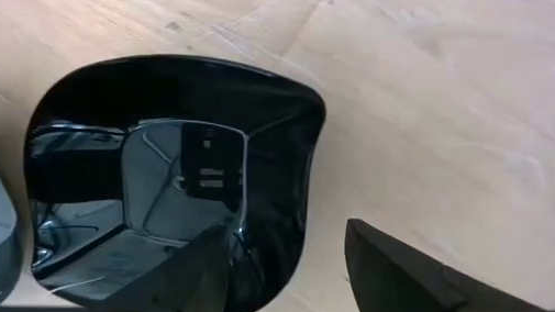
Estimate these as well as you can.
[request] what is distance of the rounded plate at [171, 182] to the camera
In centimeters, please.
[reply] 10.8 cm.
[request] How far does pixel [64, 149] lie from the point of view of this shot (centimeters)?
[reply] 10.7 cm.
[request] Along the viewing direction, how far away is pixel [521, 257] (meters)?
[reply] 0.118 m.
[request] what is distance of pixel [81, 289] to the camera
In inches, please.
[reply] 4.5 in.
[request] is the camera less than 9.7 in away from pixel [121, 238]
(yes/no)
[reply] Yes.
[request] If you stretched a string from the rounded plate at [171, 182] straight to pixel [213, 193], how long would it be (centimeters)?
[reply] 1.4 cm.
